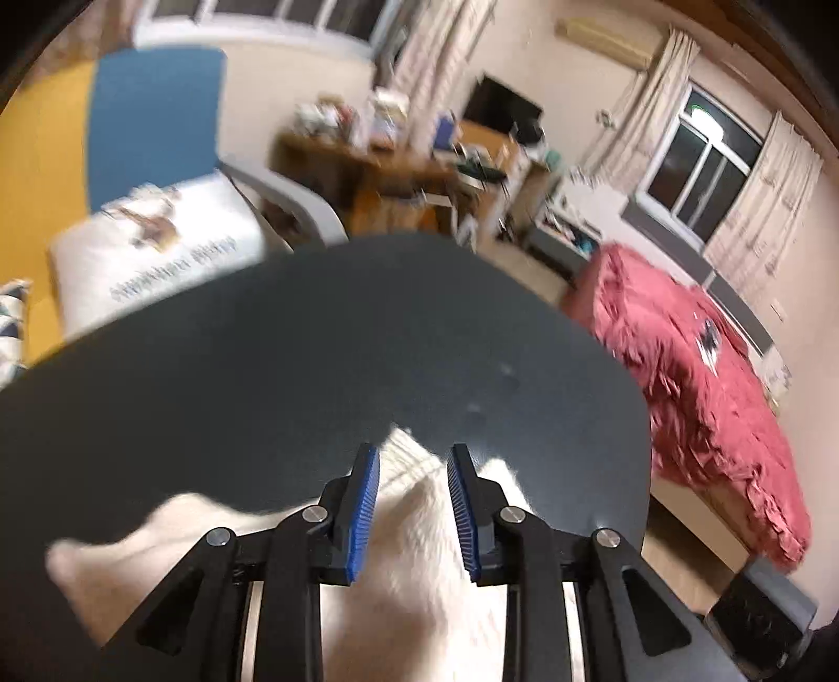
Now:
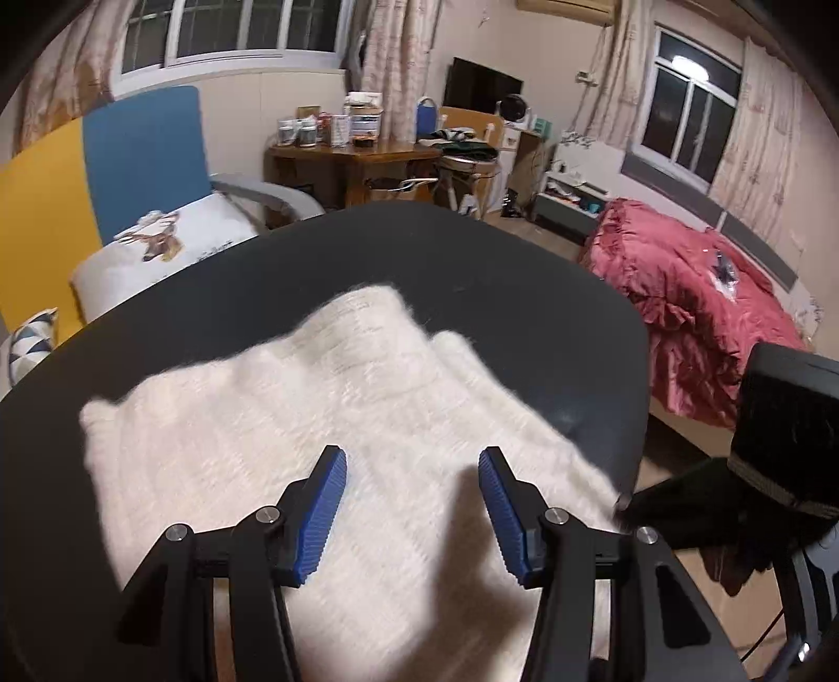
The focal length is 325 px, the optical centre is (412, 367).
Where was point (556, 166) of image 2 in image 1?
[558, 199]
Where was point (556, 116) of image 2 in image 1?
[567, 149]
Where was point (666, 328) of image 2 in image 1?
[652, 395]
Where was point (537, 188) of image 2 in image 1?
[534, 216]
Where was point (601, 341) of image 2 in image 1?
[621, 436]
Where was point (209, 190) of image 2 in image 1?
[211, 167]
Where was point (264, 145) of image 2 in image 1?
[278, 129]
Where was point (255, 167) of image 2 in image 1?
[264, 150]
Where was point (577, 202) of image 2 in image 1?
[571, 239]
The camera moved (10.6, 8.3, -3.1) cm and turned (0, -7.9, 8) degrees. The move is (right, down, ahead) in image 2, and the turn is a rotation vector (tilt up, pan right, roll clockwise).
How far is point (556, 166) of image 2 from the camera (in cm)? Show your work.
Match in image 1: (558, 199)
Lens distortion: too large to triangulate
Depth ~ 200.0 cm
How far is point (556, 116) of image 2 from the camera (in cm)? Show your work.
Match in image 1: (567, 149)
Lens distortion: too large to triangulate
Depth ~ 183.6 cm
